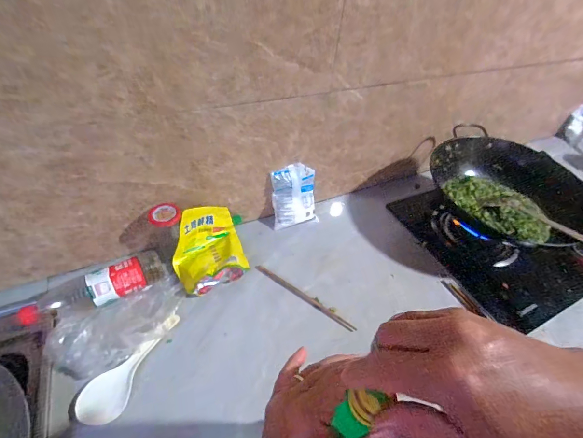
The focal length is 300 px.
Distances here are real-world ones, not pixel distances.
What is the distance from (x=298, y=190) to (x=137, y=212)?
352 millimetres

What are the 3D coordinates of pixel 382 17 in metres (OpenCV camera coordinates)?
(0.174, -0.383, 0.568)

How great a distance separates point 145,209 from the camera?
60.3 cm

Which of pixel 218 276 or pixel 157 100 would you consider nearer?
pixel 157 100

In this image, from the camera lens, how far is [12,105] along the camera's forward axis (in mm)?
409

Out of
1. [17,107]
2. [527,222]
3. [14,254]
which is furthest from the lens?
[527,222]

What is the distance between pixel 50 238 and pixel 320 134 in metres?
0.576

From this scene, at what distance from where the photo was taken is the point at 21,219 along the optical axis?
51.7cm

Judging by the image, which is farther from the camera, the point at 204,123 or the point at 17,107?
the point at 204,123

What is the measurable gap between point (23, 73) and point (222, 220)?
411 mm

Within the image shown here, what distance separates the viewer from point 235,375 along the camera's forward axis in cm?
50.1

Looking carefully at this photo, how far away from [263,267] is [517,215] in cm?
60.7

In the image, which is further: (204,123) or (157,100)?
(204,123)

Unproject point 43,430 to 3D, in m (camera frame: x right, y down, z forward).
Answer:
(-0.362, 0.310, 0.439)

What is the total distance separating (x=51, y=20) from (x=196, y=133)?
0.234 metres

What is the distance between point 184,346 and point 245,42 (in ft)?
1.719

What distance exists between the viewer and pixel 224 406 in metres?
0.472

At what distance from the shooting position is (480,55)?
767 millimetres

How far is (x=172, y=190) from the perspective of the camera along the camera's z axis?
601mm

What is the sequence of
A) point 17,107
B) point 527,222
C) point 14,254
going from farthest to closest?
point 527,222 > point 14,254 > point 17,107

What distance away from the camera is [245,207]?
0.728 m

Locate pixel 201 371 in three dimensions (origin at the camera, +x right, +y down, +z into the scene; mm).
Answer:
(-151, 253, 502)

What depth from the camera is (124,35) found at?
402 millimetres
